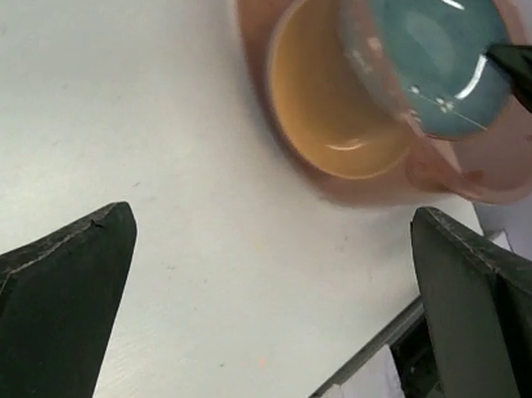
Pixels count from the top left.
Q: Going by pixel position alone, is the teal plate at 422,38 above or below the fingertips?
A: Above.
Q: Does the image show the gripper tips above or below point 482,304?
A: Above.
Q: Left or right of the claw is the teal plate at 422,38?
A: Right.
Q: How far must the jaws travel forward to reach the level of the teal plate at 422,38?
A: 33.0 centimeters.
